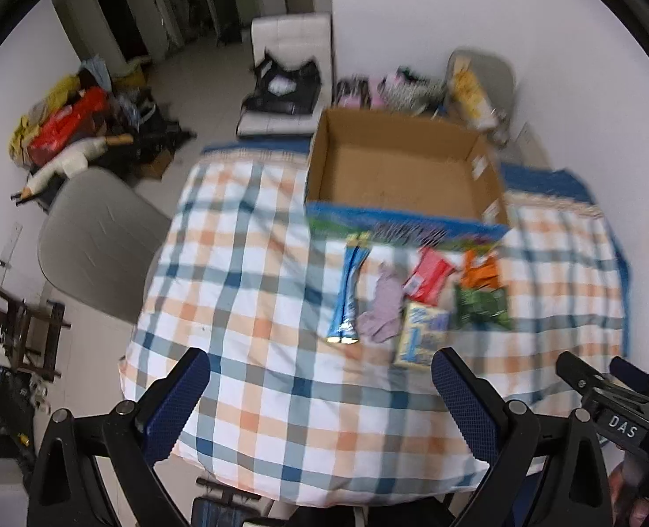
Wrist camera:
1. how far is it the long blue packet at column 347, row 295 to the plaid cloth at column 274, row 305
[cm] Roughly is fine. Number only.
11
2. Distance between the red pack at column 430, row 275 and the orange pouch at column 480, row 270 please
[cm] Roughly is fine. Number only.
9
3. Of the lilac cloth at column 381, row 308 and the grey chair at column 96, row 239, which is a longer way from the camera?
grey chair
